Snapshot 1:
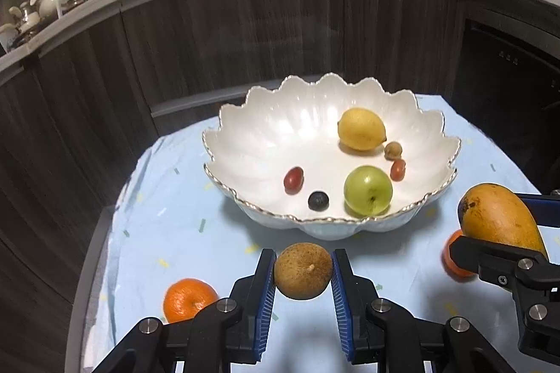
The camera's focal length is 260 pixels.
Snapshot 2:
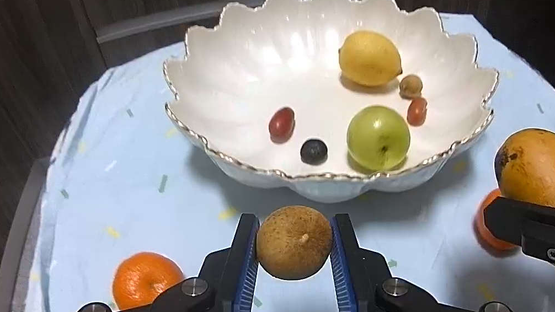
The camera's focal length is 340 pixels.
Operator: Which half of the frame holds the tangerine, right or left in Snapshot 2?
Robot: left
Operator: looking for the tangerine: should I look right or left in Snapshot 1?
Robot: left
